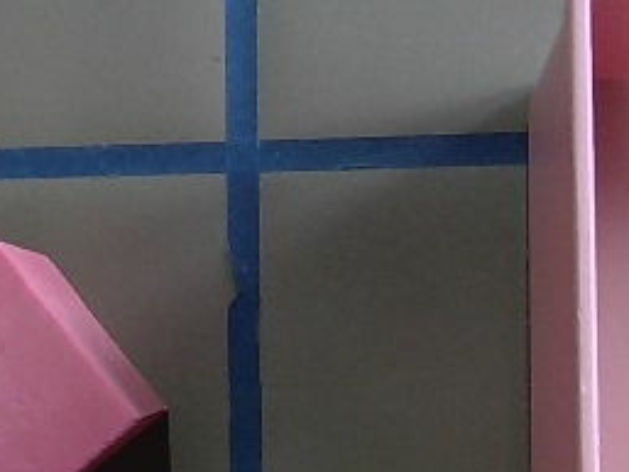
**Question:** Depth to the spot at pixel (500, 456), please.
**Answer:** 34.4 cm

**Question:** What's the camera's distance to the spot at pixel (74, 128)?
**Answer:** 35.3 cm

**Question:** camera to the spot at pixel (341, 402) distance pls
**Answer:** 34.6 cm

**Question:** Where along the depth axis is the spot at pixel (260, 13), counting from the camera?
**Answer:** 35.6 cm

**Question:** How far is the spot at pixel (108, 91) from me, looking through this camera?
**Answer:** 35.4 cm

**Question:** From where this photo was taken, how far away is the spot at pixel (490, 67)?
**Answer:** 35.4 cm

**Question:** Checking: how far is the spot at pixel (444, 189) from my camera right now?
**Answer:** 35.1 cm

